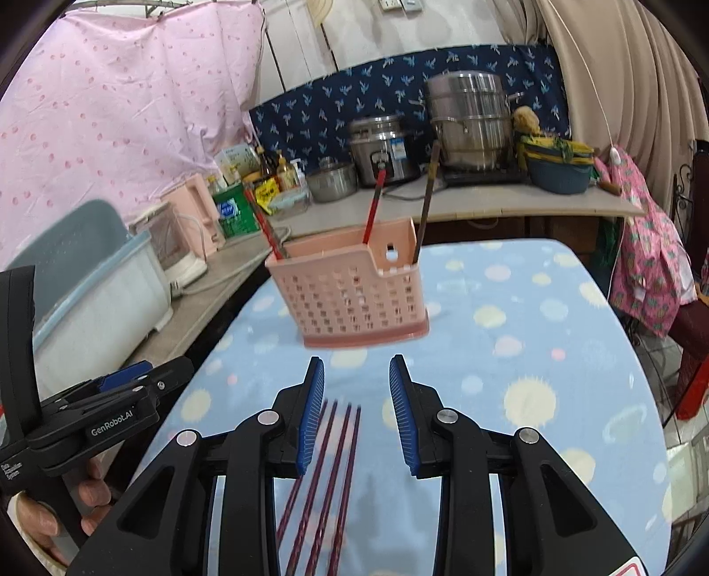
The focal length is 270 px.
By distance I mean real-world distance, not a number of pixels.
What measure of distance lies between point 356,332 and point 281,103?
47.22 inches

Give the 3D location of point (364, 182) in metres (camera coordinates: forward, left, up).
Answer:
(0.940, -0.031, 0.420)

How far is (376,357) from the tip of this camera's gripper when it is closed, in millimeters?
228

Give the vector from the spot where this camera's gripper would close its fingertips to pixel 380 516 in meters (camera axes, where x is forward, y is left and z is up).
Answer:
(0.060, -0.020, -0.161)

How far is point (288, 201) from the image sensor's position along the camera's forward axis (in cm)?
86.7

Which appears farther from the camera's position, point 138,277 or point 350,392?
point 138,277

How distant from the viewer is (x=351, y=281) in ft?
1.05

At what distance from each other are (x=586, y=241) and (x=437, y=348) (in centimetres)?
72.4

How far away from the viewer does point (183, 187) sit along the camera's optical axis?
624 millimetres

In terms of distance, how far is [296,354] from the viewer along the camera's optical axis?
399 millimetres

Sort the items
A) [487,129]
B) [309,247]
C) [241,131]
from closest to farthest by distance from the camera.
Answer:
[309,247], [487,129], [241,131]

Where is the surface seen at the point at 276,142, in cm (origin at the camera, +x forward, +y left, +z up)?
(116.1, 39.3, 76.3)

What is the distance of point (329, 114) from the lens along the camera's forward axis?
1018mm

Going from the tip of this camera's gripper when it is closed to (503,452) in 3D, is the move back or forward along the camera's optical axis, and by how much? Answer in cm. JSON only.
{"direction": "back", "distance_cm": 6.6}

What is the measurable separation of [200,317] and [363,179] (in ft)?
2.43

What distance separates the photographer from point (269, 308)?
0.53m

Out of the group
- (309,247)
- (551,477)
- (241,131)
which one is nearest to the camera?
(551,477)

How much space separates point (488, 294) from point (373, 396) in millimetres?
236

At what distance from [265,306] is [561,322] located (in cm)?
52.2

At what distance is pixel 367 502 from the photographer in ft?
0.67

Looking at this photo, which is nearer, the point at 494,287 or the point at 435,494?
the point at 435,494

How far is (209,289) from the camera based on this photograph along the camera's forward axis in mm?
536

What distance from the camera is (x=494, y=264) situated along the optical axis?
45.0 cm

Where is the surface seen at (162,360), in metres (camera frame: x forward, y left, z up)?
(0.365, 0.323, -0.104)

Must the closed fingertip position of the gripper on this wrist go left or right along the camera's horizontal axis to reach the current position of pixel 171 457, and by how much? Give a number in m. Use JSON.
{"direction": "left", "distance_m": 0.052}

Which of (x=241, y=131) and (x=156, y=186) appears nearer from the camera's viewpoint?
(x=156, y=186)

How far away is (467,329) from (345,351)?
17.0cm
